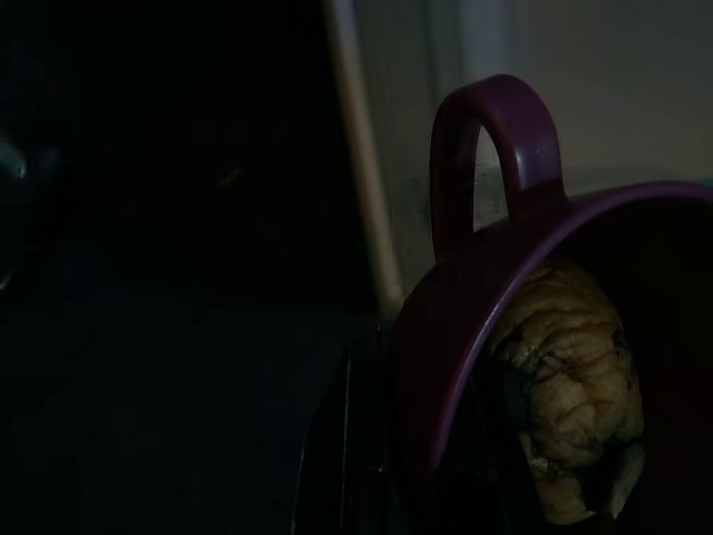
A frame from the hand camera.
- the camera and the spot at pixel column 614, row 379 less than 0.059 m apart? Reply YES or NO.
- NO
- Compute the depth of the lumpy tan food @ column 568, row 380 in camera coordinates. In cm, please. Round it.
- 9 cm
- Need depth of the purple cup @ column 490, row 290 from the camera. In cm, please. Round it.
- 7 cm
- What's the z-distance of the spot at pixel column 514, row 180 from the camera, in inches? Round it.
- 3 in
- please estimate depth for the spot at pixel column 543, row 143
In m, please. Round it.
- 0.08 m
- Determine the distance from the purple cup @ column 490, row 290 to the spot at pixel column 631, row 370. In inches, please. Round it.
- 2 in
